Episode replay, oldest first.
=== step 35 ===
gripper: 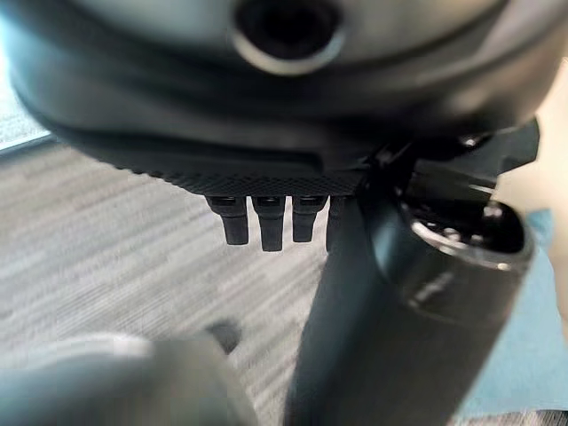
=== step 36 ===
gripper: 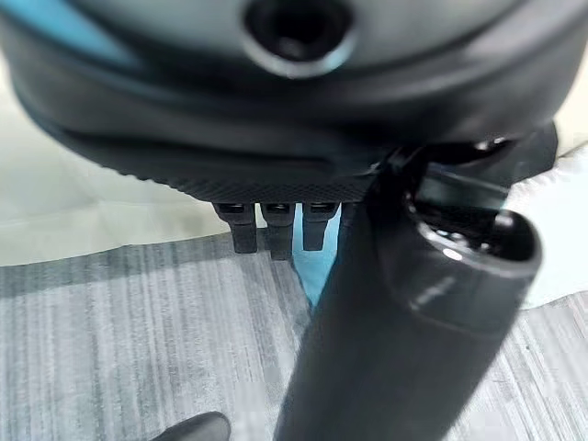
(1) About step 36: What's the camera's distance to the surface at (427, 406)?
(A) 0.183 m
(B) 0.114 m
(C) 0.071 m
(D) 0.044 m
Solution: (C)
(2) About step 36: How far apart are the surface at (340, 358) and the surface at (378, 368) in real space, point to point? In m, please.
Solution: 0.011 m
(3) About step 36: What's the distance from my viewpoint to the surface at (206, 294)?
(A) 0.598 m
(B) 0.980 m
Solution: (A)
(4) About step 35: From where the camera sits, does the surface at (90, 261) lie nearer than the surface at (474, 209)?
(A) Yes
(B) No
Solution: (B)
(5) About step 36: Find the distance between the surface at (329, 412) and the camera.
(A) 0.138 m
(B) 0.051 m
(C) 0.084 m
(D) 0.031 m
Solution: (C)
